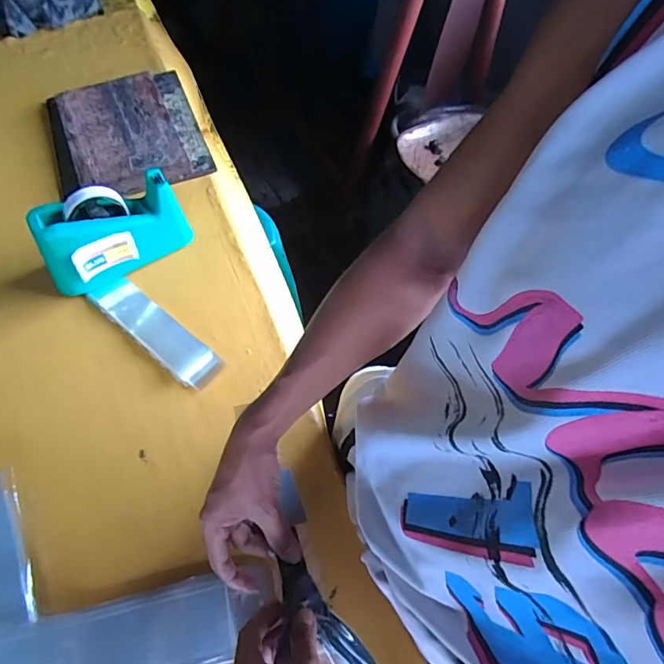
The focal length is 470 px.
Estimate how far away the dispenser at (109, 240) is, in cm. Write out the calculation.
Edge pixels: (43, 260), (177, 199)
True span ≈ 20.6 cm
Apparent span = √((177 − 43)² + (260 − 199)²) = 147 px
Distance from the camera = focal length × true span ÷ apparent span = 470 × 20.6 ÷ 147 = 65.9 cm
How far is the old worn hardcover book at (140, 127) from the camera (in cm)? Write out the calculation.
Edge pixels: (53, 156), (197, 122)
True span ≈ 26.3 cm
Apparent span = √((197 − 53)² + (156 − 122)²) = 148 px
Distance from the camera = focal length × true span ÷ apparent span = 470 × 26.3 ÷ 148 = 83.5 cm
